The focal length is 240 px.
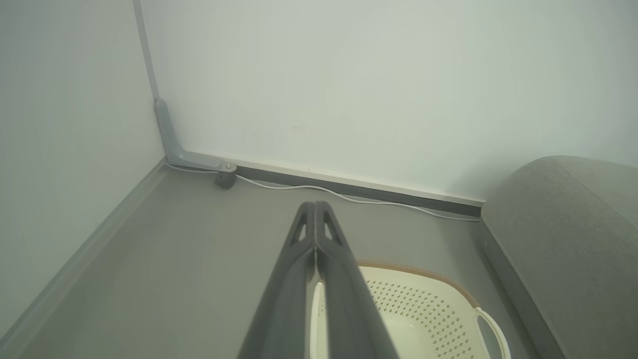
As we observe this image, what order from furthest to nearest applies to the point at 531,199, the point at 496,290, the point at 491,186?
the point at 491,186, the point at 496,290, the point at 531,199

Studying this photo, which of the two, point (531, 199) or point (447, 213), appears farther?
point (447, 213)

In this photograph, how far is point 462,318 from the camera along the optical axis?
0.439 m

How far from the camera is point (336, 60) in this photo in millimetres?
585

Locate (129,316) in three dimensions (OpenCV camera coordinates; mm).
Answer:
(-377, 252, 457)

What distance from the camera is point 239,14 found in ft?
1.743

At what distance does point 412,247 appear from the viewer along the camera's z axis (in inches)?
28.44

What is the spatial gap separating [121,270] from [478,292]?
0.873 m

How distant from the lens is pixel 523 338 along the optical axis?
548 mm

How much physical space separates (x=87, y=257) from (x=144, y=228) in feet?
0.438

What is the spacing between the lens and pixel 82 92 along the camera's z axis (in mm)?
421

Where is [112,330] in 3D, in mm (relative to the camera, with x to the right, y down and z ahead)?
(-396, 268, 435)

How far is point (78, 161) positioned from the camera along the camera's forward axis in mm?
440

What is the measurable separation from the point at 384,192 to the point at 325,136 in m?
0.291

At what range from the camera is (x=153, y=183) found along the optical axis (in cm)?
70.9

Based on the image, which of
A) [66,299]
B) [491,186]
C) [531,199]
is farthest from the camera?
[491,186]

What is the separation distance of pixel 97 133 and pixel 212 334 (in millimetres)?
466

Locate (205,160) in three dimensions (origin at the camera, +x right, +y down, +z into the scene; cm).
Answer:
(-35.9, -9.0, 75.0)

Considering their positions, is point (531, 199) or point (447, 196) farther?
point (447, 196)

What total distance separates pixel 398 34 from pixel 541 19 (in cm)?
30.9

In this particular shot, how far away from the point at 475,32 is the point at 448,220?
1.863 ft

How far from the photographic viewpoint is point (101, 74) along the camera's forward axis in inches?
17.88
